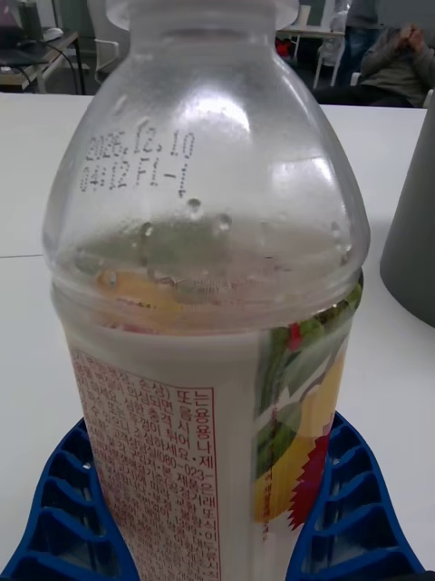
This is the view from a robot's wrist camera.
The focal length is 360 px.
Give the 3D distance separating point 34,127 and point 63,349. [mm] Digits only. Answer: 514
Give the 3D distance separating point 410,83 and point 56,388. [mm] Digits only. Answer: 2642
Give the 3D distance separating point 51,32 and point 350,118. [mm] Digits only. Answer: 2042
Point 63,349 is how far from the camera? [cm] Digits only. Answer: 24.8
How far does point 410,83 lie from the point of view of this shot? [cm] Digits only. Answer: 212.9
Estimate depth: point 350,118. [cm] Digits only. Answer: 80.4
